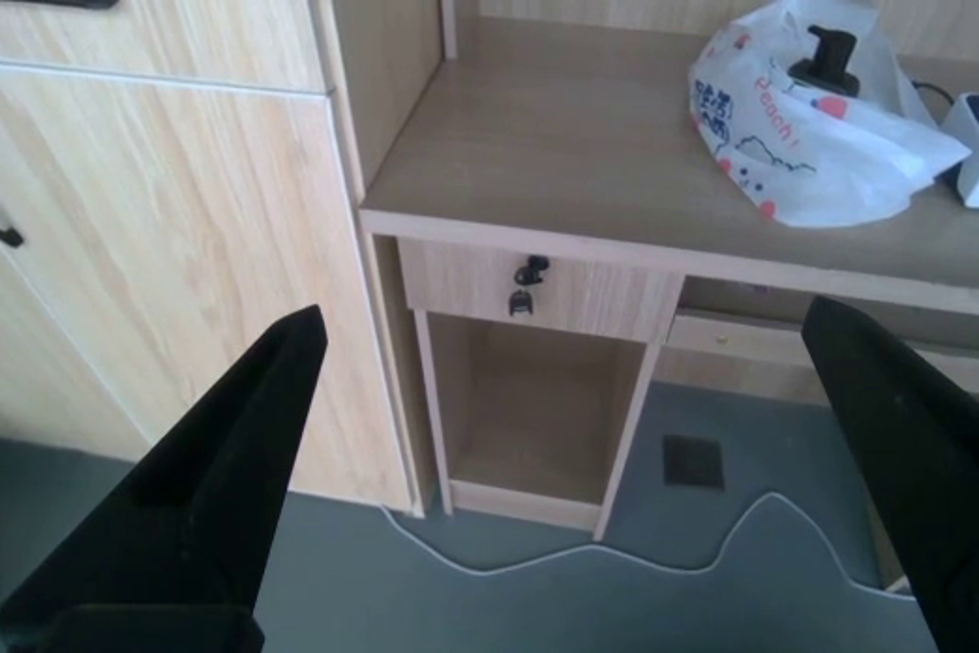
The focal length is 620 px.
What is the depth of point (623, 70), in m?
0.702
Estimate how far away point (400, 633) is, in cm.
90.1
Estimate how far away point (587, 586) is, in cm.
94.5
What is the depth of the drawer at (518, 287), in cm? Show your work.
Actual size ≈ 26.4 cm
Endpoints: (403, 272), (675, 309)
Size in the image = √((675 − 403)² + (309 − 272)²) = 275 px
Depth = focal length × actual size / size in the image = 620 × 26.4 / 275 = 59.5 cm
